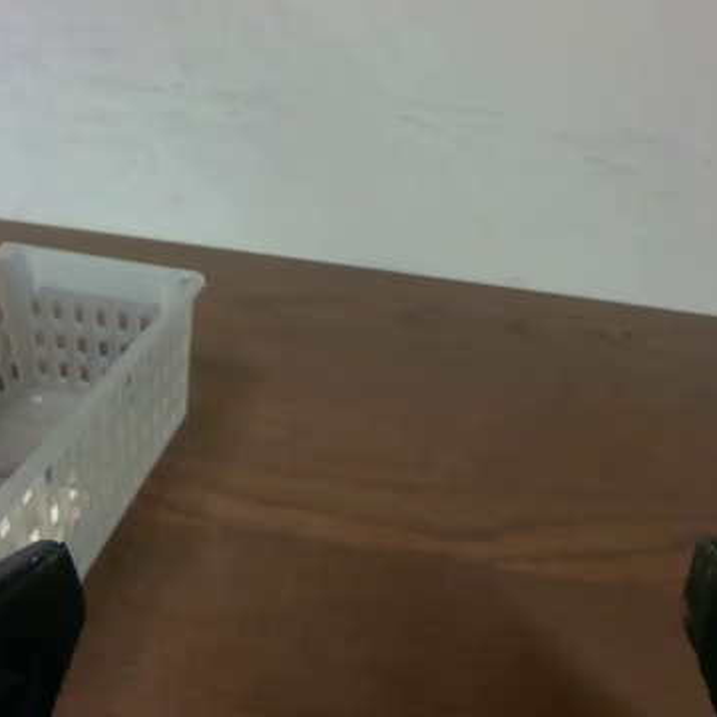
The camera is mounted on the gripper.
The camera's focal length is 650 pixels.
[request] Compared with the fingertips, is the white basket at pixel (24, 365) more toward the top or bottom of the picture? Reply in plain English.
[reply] The white basket at pixel (24, 365) is closer to the top edge than the fingertips.
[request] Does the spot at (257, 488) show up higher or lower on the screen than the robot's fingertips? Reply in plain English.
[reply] In the camera image, the spot at (257, 488) appears higher than the robot's fingertips.
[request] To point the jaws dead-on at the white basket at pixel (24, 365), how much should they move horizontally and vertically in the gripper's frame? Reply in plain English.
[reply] The in-plane displacement from the gripper axis to the white basket at pixel (24, 365) amounts to 21.2 cm to the left and 9.7 cm down.
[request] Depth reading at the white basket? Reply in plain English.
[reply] The white basket has a depth from the camera of 39.2 cm.
